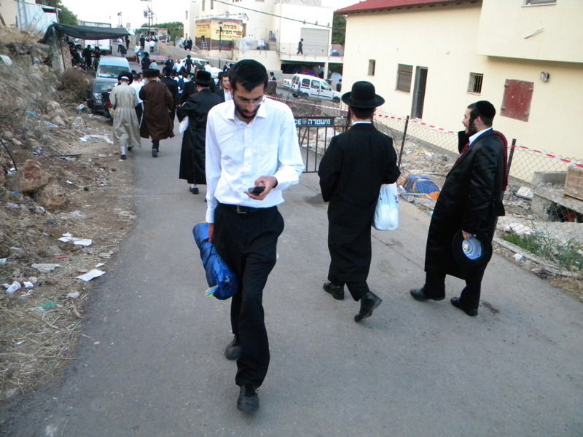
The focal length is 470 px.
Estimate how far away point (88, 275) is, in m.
4.299
